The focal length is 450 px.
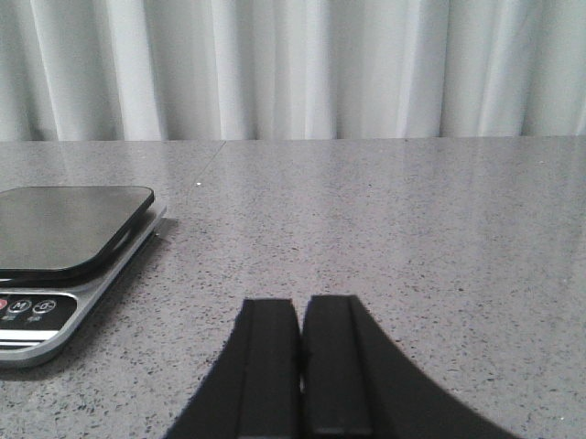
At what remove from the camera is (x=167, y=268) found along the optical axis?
1.126ft

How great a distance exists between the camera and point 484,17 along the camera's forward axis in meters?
0.649

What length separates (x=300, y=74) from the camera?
2.238 ft

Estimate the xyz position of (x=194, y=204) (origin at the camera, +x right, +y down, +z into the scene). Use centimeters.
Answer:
(-9.8, -0.5, 46.2)

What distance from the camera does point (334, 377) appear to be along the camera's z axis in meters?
0.080

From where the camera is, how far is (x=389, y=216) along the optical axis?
42.6cm

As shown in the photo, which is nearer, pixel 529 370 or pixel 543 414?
pixel 543 414

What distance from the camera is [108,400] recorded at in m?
0.225

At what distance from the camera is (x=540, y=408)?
0.705ft

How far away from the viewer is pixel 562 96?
0.682 m

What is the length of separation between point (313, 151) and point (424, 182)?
0.605ft

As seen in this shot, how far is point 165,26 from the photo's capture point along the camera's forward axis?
67.3 cm

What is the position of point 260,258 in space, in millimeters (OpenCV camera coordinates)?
(-23, 39, 354)

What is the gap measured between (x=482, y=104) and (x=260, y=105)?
1.118 ft

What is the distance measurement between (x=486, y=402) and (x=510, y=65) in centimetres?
57.9

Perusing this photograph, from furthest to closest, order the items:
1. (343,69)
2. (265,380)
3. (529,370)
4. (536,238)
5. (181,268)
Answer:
(343,69), (536,238), (181,268), (529,370), (265,380)

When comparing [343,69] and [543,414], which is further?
[343,69]

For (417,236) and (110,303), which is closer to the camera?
(110,303)

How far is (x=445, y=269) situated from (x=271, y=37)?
0.475 meters

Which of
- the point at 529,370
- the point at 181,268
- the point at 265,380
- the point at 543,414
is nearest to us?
the point at 265,380

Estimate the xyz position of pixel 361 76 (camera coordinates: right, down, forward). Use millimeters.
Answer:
(109, -203, 692)

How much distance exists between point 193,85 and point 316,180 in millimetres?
305

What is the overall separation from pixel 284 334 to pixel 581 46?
0.745m
